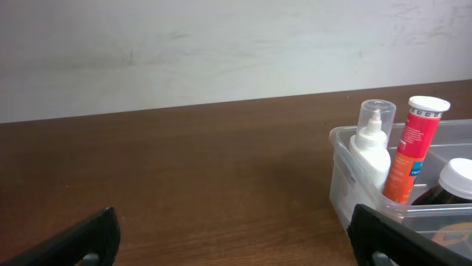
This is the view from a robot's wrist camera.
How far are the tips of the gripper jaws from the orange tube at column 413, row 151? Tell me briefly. Something like 26.2 cm.
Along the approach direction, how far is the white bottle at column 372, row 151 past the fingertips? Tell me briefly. Around 13.9 cm to go.
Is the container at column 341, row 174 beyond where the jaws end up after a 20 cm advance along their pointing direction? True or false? false
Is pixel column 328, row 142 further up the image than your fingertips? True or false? True.
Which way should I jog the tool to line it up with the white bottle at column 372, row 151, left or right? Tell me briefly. Looks like right.
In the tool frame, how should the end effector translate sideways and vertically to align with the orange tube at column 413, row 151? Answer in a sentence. It's 19.8 cm right and 6.2 cm down in the gripper's frame.
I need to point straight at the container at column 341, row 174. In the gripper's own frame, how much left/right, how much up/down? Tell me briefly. Shift 12.3 cm right and 9.4 cm down.
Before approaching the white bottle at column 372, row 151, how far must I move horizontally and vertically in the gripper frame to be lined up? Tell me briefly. Shift 13.9 cm right and 5.0 cm down.
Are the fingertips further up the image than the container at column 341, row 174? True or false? False.
